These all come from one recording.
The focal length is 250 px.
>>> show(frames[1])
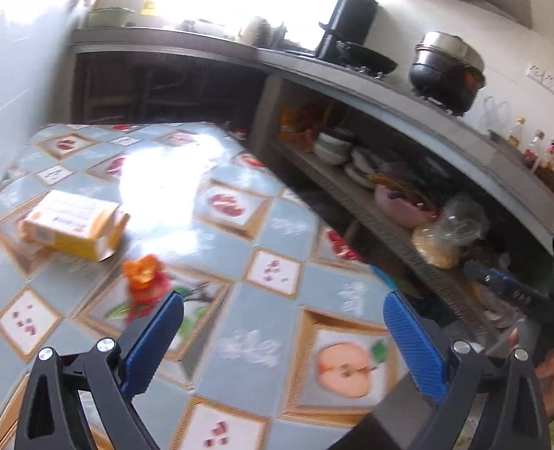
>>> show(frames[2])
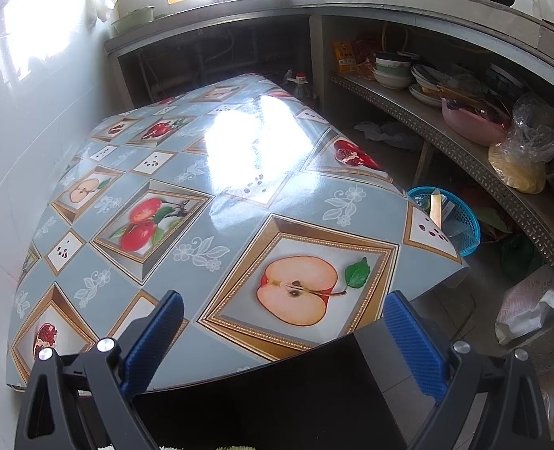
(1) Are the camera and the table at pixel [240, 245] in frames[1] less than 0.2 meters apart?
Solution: nope
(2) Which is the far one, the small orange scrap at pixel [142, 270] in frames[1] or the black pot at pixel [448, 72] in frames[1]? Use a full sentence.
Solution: Of the small orange scrap at pixel [142, 270] in frames[1] and the black pot at pixel [448, 72] in frames[1], the one farther from the camera is the black pot.
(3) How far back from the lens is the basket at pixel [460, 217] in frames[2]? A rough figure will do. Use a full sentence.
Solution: The basket at pixel [460, 217] in frames[2] appears at a camera distance of 0.59 meters.
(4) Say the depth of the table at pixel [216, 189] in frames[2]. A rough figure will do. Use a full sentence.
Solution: The estimated depth of the table at pixel [216, 189] in frames[2] from the camera is 0.30 meters.
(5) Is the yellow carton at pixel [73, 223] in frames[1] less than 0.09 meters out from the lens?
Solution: nope
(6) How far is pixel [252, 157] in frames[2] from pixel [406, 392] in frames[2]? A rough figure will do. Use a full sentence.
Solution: The segment joining pixel [252, 157] in frames[2] and pixel [406, 392] in frames[2] has a length of 0.65 meters.
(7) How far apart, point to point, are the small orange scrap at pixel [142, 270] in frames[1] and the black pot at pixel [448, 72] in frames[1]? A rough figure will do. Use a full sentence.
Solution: The Euclidean distance from the small orange scrap at pixel [142, 270] in frames[1] to the black pot at pixel [448, 72] in frames[1] measures 0.93 meters.
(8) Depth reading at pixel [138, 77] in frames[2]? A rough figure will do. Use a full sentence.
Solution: The distance between the camera and pixel [138, 77] in frames[2] comes out to 1.16 meters.
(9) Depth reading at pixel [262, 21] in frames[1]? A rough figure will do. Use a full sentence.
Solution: The camera sees pixel [262, 21] in frames[1] at a depth of 1.26 meters.
